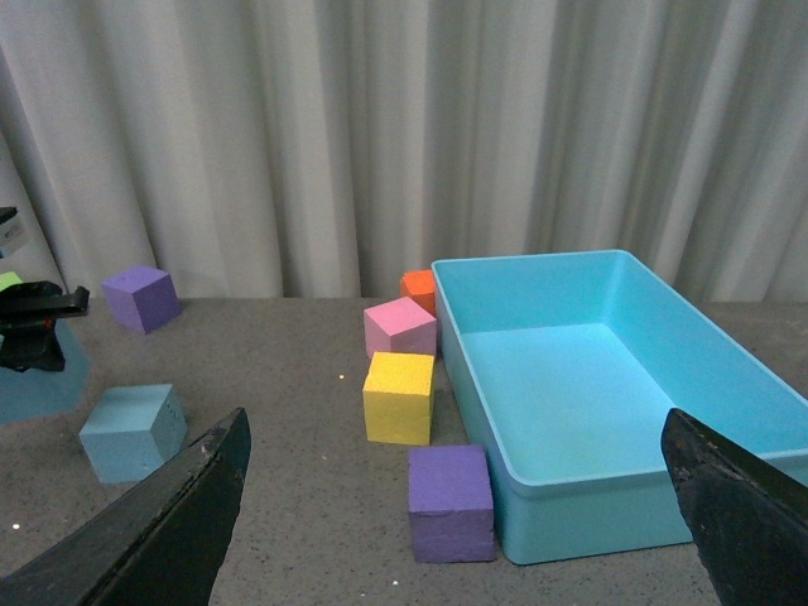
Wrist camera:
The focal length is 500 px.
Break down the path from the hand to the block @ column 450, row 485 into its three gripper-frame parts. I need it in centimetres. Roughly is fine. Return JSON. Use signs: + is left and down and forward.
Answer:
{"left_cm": -2, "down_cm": 22, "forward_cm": 17}
